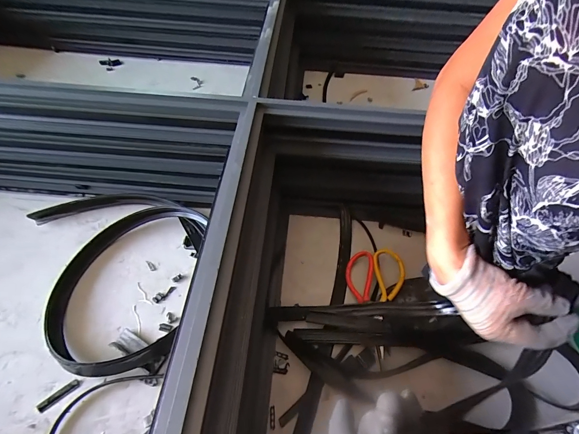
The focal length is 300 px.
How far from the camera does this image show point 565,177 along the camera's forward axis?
176 millimetres

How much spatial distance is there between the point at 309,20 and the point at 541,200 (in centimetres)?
85.4

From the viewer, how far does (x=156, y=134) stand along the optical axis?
52.7 centimetres

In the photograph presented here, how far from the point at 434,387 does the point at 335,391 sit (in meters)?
0.153

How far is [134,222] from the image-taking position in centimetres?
58.3

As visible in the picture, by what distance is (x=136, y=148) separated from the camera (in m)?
0.567

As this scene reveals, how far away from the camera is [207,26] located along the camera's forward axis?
93.7cm

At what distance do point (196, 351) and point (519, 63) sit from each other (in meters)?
0.314

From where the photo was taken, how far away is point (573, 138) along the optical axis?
0.163 meters

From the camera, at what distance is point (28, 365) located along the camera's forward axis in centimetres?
46.4

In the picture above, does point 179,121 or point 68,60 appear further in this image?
point 68,60

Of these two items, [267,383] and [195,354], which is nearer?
[195,354]

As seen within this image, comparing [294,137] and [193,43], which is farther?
[193,43]

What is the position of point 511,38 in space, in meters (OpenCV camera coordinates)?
(0.129, -0.104, 0.172)

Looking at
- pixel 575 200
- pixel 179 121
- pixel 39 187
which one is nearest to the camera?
pixel 575 200

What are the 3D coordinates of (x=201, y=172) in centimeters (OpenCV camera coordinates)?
(-17.9, -9.1, 61.7)

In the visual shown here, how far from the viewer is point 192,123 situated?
0.514 meters

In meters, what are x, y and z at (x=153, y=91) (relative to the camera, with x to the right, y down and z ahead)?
(-0.425, -0.394, 0.957)

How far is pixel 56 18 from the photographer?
94.8 cm

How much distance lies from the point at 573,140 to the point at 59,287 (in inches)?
25.30

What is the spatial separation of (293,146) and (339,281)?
0.257m

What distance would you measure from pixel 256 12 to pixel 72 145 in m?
0.654

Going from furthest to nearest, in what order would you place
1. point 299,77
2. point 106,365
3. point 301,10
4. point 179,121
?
point 299,77 → point 301,10 → point 179,121 → point 106,365
